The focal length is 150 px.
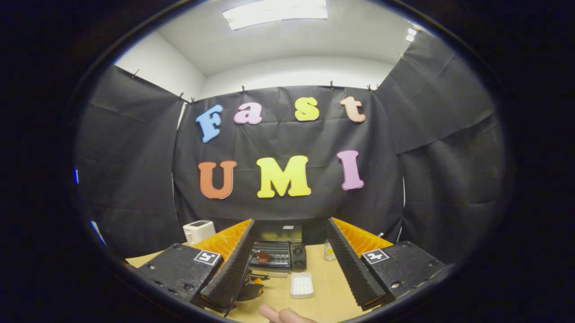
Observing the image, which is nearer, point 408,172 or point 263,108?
point 408,172

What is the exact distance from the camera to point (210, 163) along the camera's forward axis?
0.948m

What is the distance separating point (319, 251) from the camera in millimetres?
660

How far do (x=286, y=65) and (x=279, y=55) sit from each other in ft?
1.053

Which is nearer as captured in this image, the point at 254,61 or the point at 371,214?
the point at 371,214

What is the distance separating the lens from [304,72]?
1.427 metres

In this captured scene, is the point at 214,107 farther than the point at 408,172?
Yes

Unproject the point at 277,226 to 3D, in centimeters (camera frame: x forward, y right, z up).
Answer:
(69.3, -5.6, -37.1)

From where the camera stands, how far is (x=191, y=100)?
1054 mm

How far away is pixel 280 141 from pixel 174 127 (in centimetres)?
91.5

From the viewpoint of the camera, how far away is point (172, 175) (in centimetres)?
82.5

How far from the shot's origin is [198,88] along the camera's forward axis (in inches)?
57.97

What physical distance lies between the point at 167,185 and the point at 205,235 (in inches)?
19.12

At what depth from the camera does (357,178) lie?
916mm

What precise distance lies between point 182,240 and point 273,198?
0.779 metres

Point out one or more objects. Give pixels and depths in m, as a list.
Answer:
- oven (278, 253): 0.575 m

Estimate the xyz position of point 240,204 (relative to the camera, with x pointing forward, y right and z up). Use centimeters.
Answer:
(91.7, -33.3, -31.4)

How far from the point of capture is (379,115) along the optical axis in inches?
39.28
